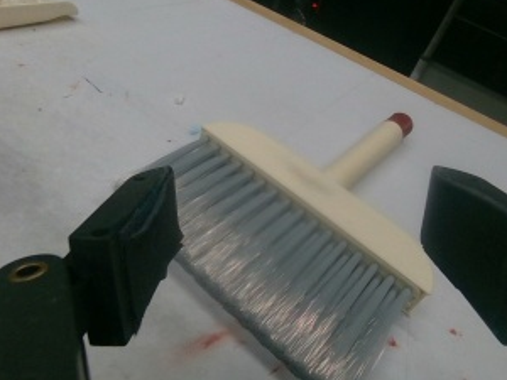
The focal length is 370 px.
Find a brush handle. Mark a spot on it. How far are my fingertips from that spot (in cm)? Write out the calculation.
Where the fingertips would meet: pixel (300, 207), depth ~ 11.2 cm
Brush handle: pixel (360, 157), depth ~ 27.2 cm
Forward = object depth - fingertip depth = 27.2 - 11.2 = 16.0 cm
Right of the fingertips ~ 5.8 cm
Down from the fingertips ~ -2.5 cm
Straight-line distance = sqrt(forward**2 + right**2 + down**2) = sqrt(16.0**2 + 5.8**2 + (-2.5)**2) = 17.2 cm
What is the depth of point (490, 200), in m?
0.08
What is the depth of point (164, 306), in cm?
16.4
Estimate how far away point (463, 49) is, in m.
1.43
